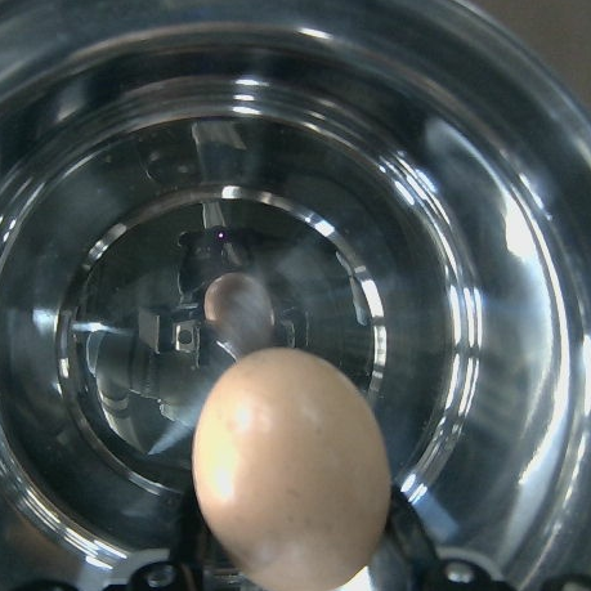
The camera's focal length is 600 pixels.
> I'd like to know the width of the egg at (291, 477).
approximately 0.048 meters
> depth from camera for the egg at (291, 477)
approximately 0.127 meters
